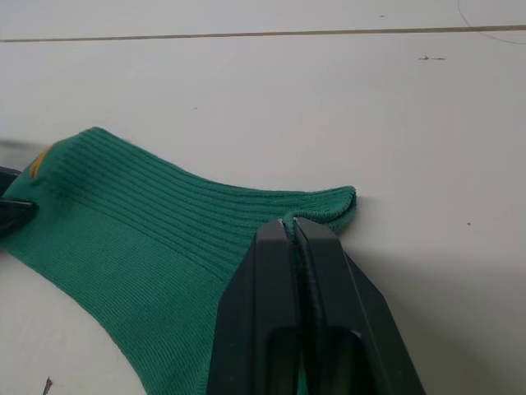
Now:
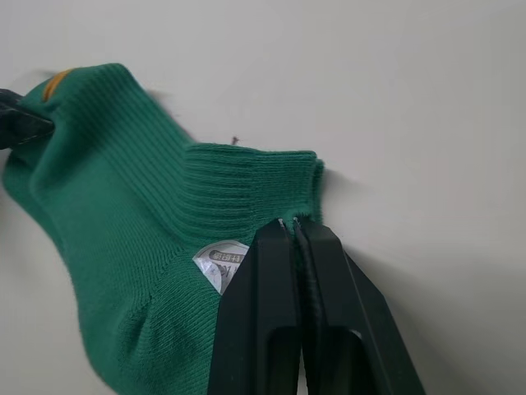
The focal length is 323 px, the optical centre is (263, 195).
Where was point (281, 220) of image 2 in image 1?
on the gripper
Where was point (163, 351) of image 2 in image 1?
out of view
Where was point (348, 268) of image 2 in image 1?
on the gripper
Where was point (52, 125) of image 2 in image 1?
moved
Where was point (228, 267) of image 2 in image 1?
out of view
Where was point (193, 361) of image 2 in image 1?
out of view
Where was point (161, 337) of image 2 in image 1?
out of view
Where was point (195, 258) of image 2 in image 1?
out of view
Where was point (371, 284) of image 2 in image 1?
on the gripper
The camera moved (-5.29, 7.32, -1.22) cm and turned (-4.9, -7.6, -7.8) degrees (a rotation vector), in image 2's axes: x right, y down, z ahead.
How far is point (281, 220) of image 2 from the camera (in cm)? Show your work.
Match in image 1: it moves with the camera, so can't triangulate
Depth ≈ 8.9 cm
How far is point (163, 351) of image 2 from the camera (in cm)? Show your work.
Match in image 1: out of view, so can't triangulate
Depth ≈ 9.2 cm
